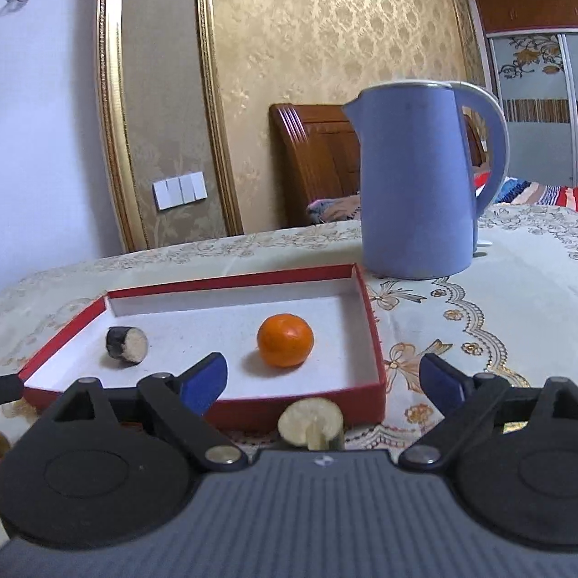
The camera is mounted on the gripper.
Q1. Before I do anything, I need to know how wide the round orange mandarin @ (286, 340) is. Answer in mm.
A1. Side to side, the width of the round orange mandarin @ (286, 340) is about 44 millimetres.

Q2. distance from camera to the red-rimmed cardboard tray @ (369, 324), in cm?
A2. The camera is separated from the red-rimmed cardboard tray @ (369, 324) by 26.1 centimetres.

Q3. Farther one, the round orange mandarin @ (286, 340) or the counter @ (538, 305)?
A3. Ranking the round orange mandarin @ (286, 340) and the counter @ (538, 305) by depth, the farther comes out as the counter.

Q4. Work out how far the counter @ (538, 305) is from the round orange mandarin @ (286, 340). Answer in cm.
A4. The actual distance between the counter @ (538, 305) and the round orange mandarin @ (286, 340) is close to 24.8 centimetres.

